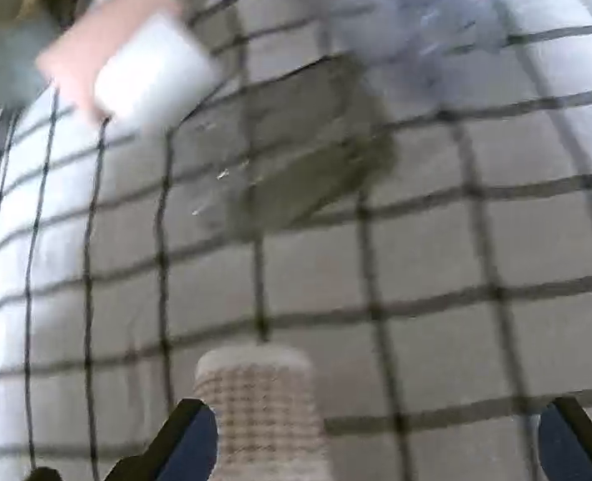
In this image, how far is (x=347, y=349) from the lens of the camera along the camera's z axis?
0.784 feet

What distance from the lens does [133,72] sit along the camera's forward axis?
29.2cm

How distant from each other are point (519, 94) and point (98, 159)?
11.30 inches

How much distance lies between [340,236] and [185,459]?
17.7cm

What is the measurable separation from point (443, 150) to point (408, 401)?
0.131 meters

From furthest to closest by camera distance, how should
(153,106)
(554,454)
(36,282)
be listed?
(36,282) → (153,106) → (554,454)

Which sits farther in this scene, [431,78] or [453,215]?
[431,78]

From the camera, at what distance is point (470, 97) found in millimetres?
268

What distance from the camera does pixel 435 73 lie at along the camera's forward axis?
0.920 ft

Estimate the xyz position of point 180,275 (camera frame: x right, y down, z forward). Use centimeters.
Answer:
(-6.7, 1.9, 29.0)

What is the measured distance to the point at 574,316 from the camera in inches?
8.09

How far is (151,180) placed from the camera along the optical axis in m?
0.327

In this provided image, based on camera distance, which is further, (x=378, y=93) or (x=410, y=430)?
(x=378, y=93)

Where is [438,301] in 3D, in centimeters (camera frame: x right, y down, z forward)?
(6.6, 2.8, 23.2)

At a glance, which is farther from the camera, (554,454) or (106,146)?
(106,146)

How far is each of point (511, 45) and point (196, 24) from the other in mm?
240

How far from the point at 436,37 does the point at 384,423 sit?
184 millimetres

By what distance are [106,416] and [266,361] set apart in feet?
0.431

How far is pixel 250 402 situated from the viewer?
0.194 meters

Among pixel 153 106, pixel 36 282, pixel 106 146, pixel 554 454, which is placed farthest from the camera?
pixel 106 146

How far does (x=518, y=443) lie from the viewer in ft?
0.637

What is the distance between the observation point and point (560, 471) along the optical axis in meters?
0.089

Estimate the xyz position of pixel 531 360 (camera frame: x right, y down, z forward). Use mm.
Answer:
(104, 53, 206)
